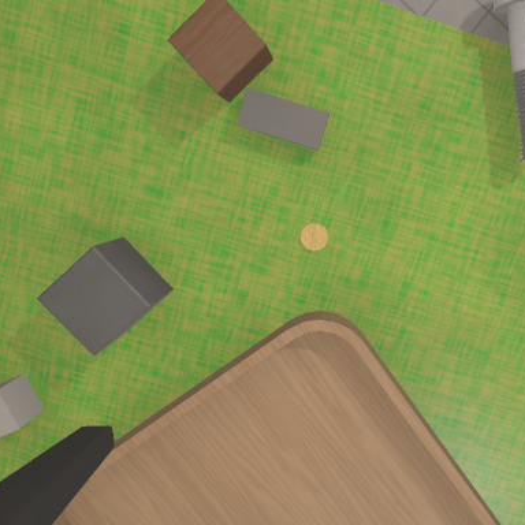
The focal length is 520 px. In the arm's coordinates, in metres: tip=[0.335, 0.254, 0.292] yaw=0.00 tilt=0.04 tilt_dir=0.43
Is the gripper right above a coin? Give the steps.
Coin: pixel (313, 237)
Going straight down, the gripper lands at: (339, 259)
Gap right in the picture ≈ -0.017 m
Gap up in the picture ≈ 0.016 m
Picture right, in the arm's axes = (cos(yaw), sin(yaw)) = (cos(0.00), sin(0.00)) = (1.000, 0.000)
Picture up, in the arm's axes = (-sin(yaw), cos(yaw)) = (0.000, 1.000)
Move = gap right · picture right + gap up · picture up = -0.017 · (1.000, 0.000) + 0.016 · (0.000, 1.000) = (-0.017, 0.016) m
Goal = tip + move = (0.335, 0.254) + (-0.017, 0.016) = (0.318, 0.270) m
Distance to move = √((-0.017)² + 0.016²) = 0.023 m
Lined up (within 0.02 m)? 0.023 ≥ 0.02, so no
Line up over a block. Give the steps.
Block: pixel (283, 119)
Going straight down, the gripper lands at: (339, 259)
Gap right in the picture ≈ -0.032 m
Gap up in the picture ≈ 0.089 m
Picture right, in the arm's axes = (cos(yaw), sin(yaw)) = (cos(0.00), sin(0.00)) = (1.000, 0.000)
Picture up, in the arm's axes = (-sin(yaw), cos(yaw)) = (0.000, 1.000)
Move = gap right · picture right + gap up · picture up = -0.032 · (1.000, 0.000) + 0.089 · (0.000, 1.000) = (-0.032, 0.089) m
Goal = tip + move = (0.335, 0.254) + (-0.032, 0.089) = (0.303, 0.343) m
Distance to move = √((-0.032)² + 0.089²) = 0.095 m
Already lined up (within 0.02 m)? 0.095 ≥ 0.02, so no
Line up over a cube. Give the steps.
Cube: pixel (104, 293)
Going straight down, the gripper lands at: (339, 259)
Gap right in the picture ≈ -0.135 m
Gap up in the picture ≈ -0.008 m
Picture right, in the arm's axes = (cos(yaw), sin(yaw)) = (cos(0.00), sin(0.00)) = (1.000, 0.000)
Picture up, in the arm's axes = (-sin(yaw), cos(yaw)) = (0.000, 1.000)
Move = gap right · picture right + gap up · picture up = -0.135 · (1.000, 0.000) + (-0.008) · (0.000, 1.000) = (-0.135, -0.008) m
Goal = tip + move = (0.335, 0.254) + (-0.135, -0.008) = (0.200, 0.246) m
Distance to move = √((-0.135)² + (-0.008)²) = 0.135 m
Already lined up (within 0.02 m)? 0.135 ≥ 0.02, so no
